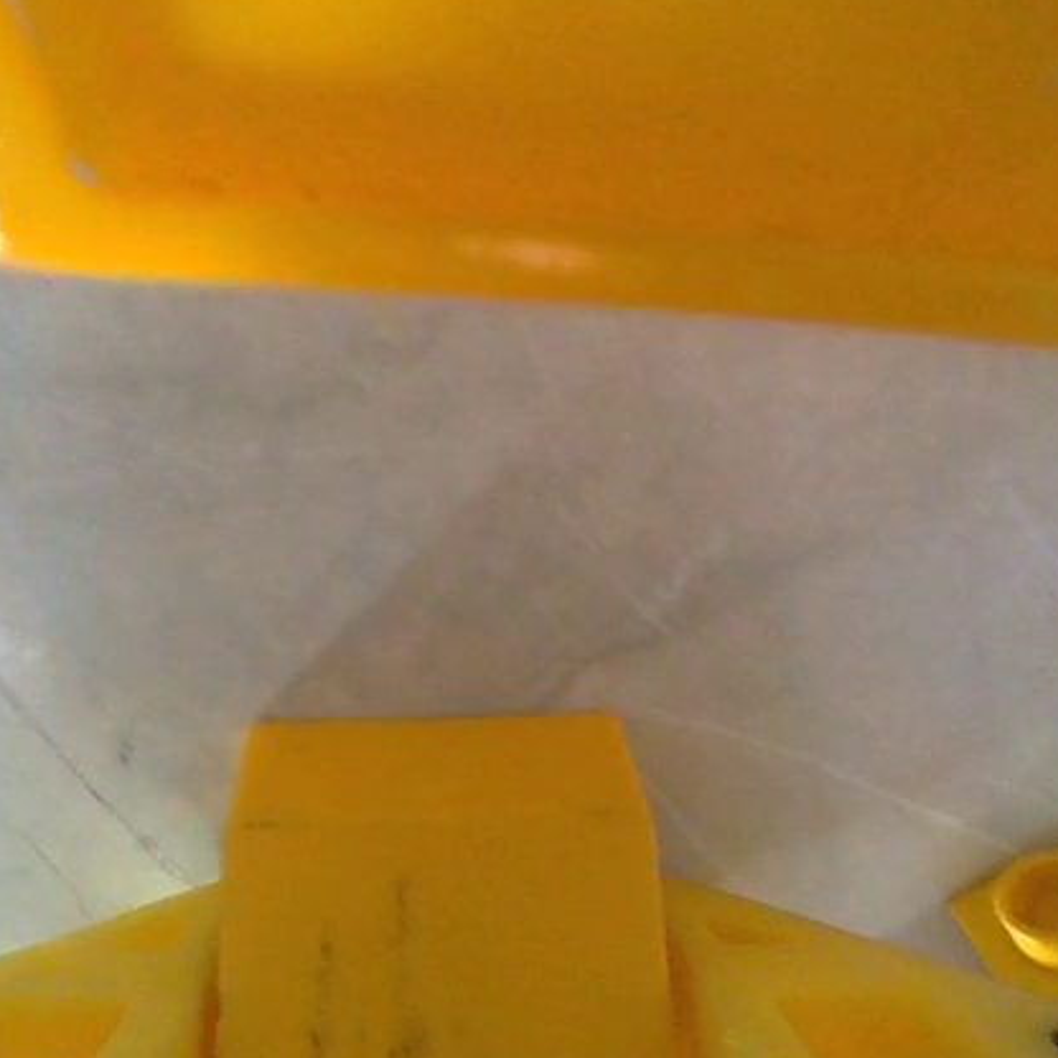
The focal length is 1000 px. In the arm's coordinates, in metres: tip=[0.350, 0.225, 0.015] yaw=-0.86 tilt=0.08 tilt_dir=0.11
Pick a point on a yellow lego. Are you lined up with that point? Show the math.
Yellow lego: at (446, 962)
Spot straight below the gripper: (446, 934)
Offset right in the image: about -0.001 m
Offset up in the image: about 0.013 m (as if seen from straight overhead; perspective puts the point's pixel below the landing spot)
Image right, in the arm's axes = (cos(yaw), sin(yaw)) = (cos(-0.86), sin(-0.86)) = (0.652, -0.758)
Image up, in the arm's axes = (-sin(yaw), cos(yaw)) = (0.758, 0.652)
Move = offset right * image right + offset up * image up = -0.001 * (0.652, -0.758) + 0.013 * (0.758, 0.652) = (0.009, 0.009) m
New position = tip + move = (0.350, 0.225) + (0.009, 0.009) = (0.359, 0.234) m
Distance to move = sqrt(0.009^2 + 0.009^2) = 0.013 m
Lined up (within 0.02 m)? 0.013 < 0.02, so yes
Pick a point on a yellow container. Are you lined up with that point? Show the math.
Yellow container: at (993, 141)
Spot straight below the gripper: (446, 934)
Offset right in the image: about 0.037 m
Offset up in the image: about 0.067 m
Image right, in the arm's axes = (cos(yaw), sin(yaw)) = (cos(-0.86), sin(-0.86)) = (0.652, -0.758)
Image up, in the arm's axes = (-sin(yaw), cos(yaw)) = (0.758, 0.652)
Move = offset right * image right + offset up * image up = 0.037 * (0.652, -0.758) + 0.067 * (0.758, 0.652) = (0.075, 0.016) m
New position = tip + move = (0.350, 0.225) + (0.075, 0.016) = (0.425, 0.241) m
Distance to move = sqrt(0.075^2 + 0.016^2) = 0.077 m
Lined up (within 0.02 m)? 0.077 >= 0.02, so no
